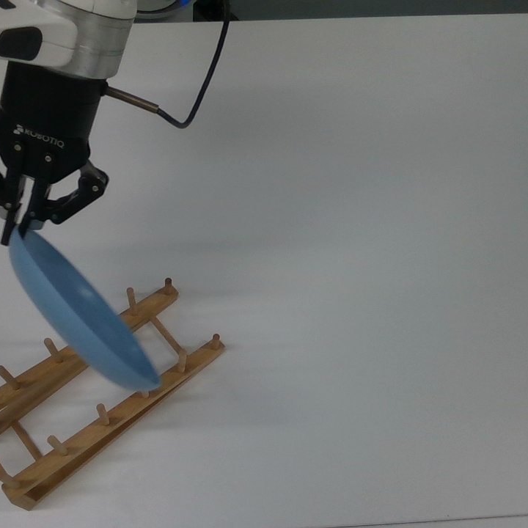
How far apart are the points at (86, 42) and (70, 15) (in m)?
0.021
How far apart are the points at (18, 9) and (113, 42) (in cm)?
7.0
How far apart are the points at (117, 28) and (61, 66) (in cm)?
4.9
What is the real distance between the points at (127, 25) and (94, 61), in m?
0.037
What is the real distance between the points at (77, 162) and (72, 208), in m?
0.043
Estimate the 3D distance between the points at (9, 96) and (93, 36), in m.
0.086
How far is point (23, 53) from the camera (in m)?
0.446
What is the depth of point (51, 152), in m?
0.533
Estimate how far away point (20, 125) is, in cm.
50.1
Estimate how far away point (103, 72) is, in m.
0.487
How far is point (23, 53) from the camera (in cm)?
44.7
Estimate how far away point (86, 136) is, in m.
0.529
